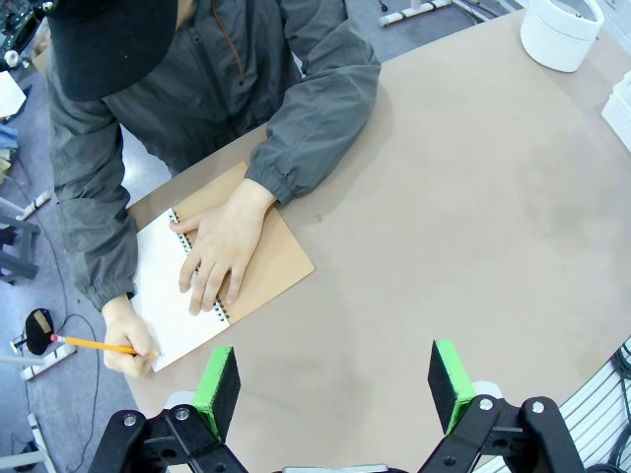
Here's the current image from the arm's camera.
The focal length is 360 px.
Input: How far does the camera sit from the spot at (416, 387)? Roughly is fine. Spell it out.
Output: Forty-one centimetres.
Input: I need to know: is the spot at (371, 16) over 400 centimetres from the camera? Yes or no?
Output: No.
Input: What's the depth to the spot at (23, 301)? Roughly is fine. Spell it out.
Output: One hundred forty-nine centimetres.
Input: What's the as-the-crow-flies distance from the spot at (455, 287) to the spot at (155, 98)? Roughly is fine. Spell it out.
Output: Fifty-two centimetres.
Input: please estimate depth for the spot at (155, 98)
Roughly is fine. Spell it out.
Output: Forty-eight centimetres.
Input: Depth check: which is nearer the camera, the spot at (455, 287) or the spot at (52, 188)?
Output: The spot at (455, 287).
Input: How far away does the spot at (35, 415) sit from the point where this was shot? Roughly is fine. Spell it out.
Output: One hundred twenty-nine centimetres.
